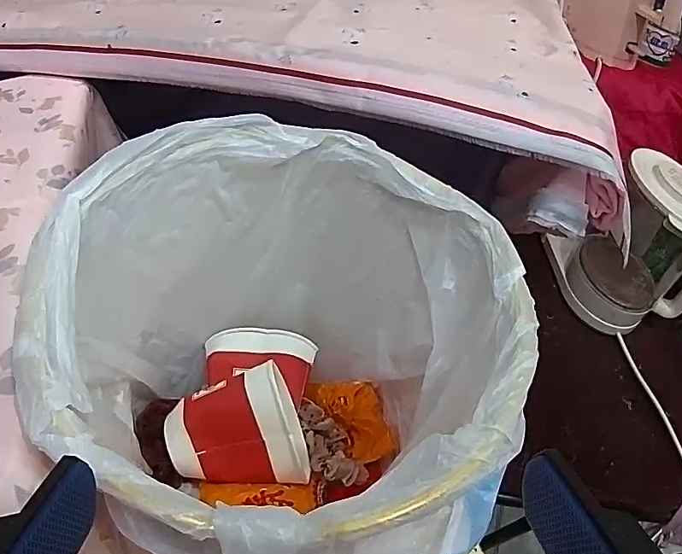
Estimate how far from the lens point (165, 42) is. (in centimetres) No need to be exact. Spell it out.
thirty-eight centimetres
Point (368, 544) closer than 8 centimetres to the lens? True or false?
false
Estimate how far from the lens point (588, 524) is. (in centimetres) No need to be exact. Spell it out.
eight centimetres
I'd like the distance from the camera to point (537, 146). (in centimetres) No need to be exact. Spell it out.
thirty-five centimetres
